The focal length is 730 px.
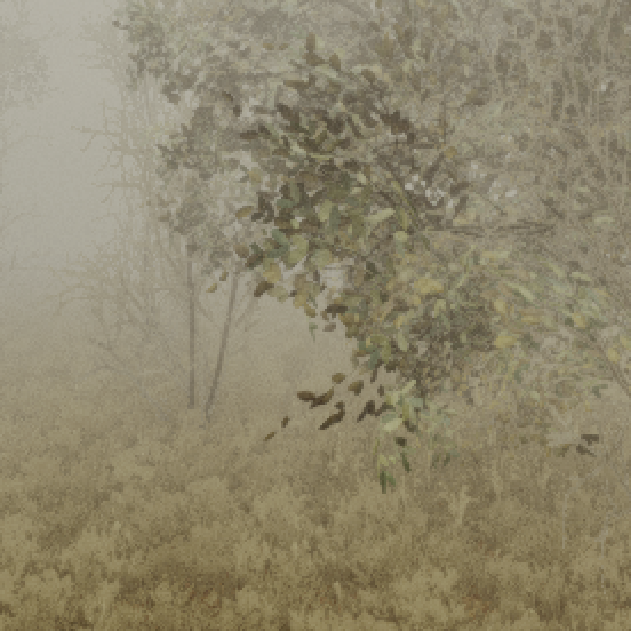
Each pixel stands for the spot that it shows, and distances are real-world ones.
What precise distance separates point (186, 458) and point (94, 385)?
5.44 meters

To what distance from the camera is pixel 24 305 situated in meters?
29.1

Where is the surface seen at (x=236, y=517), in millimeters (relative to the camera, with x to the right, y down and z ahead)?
(-808, 2099, 8772)

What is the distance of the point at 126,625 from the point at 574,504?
15.8 feet

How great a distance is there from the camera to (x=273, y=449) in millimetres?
10755

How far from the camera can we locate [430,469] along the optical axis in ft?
33.5

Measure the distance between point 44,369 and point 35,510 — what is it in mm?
8490

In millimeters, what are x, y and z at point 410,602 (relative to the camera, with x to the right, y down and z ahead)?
(815, 2235, 6482)

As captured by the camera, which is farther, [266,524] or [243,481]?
[243,481]

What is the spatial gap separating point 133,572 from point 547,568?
12.7 ft

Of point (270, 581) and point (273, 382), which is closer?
point (270, 581)

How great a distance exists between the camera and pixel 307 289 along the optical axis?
6343mm

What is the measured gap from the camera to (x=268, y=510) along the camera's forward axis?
847 centimetres

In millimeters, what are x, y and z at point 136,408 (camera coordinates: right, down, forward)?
(-2842, 1342, 12767)

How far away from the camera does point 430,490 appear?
981cm

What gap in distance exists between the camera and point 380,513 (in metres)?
8.07

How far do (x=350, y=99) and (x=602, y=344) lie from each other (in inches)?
132

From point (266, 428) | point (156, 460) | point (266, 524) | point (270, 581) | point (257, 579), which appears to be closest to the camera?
point (270, 581)

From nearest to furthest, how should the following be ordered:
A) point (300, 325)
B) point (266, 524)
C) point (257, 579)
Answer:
1. point (257, 579)
2. point (266, 524)
3. point (300, 325)

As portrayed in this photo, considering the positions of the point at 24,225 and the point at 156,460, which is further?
the point at 24,225

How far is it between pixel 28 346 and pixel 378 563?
592 inches

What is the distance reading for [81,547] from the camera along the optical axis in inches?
299
